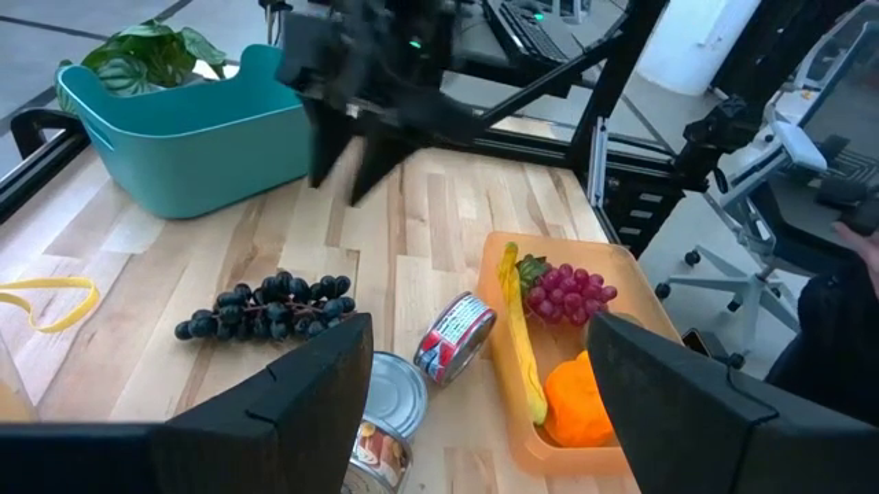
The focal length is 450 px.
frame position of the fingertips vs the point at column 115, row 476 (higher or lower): higher
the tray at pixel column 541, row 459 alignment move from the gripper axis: right 0.07 m, then down 0.22 m
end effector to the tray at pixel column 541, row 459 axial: 0.18 m
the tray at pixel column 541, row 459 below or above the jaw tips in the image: below
